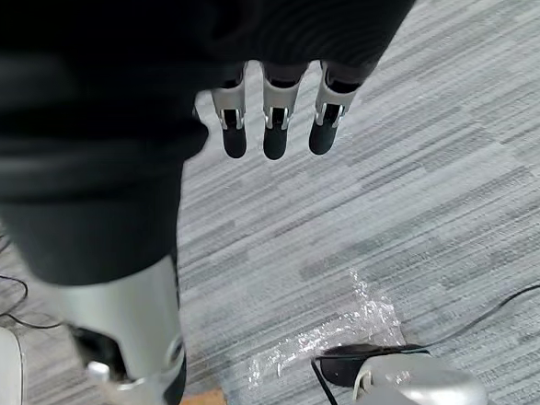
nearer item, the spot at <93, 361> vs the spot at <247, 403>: The spot at <93, 361>.
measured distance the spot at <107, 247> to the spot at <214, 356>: 69.9 cm.
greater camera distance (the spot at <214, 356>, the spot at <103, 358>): The spot at <214, 356>.
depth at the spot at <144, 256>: 7.3 cm.
